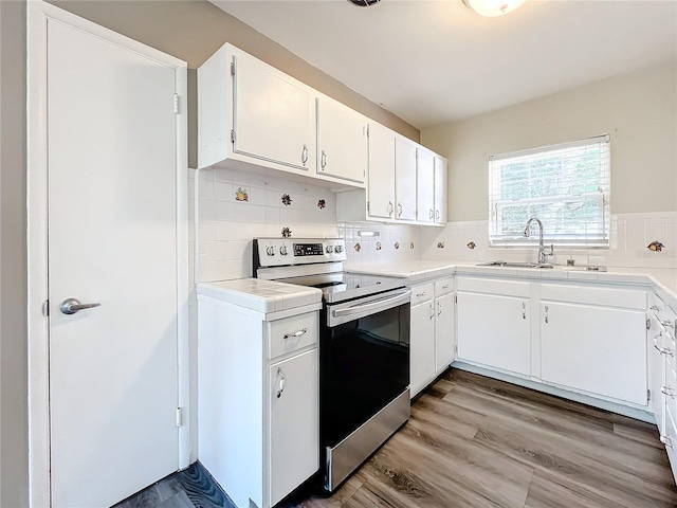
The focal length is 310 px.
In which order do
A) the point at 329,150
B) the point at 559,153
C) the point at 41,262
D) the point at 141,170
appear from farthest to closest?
1. the point at 559,153
2. the point at 329,150
3. the point at 141,170
4. the point at 41,262

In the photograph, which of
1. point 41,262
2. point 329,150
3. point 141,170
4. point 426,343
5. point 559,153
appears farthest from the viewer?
point 559,153

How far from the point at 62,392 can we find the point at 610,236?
3577 millimetres

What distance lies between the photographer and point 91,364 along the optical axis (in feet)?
4.33

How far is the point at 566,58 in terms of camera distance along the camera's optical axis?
7.20 ft

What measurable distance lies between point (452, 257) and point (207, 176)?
2.59 metres

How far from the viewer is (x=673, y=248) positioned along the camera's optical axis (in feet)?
7.43

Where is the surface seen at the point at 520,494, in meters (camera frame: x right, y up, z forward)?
(0.83, -1.09, 1.42)

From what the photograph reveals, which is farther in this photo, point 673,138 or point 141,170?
point 673,138

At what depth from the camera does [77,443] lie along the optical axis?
1.29 metres

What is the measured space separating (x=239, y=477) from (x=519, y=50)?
2.92m

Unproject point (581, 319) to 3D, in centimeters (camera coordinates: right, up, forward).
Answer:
(166, -44, 214)

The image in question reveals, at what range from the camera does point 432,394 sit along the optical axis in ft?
7.77

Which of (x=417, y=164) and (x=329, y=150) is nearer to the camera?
(x=329, y=150)

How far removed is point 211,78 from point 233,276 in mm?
1004

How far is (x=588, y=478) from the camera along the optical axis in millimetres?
1513

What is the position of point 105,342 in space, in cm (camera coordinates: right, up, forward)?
(-101, -38, 136)

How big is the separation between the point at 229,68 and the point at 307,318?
3.86 feet

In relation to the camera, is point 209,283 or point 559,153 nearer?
point 209,283

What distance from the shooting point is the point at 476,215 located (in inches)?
126

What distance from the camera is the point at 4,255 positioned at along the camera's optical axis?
1.11m

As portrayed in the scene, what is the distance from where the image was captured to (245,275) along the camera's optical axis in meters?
1.82

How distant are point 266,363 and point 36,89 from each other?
134cm
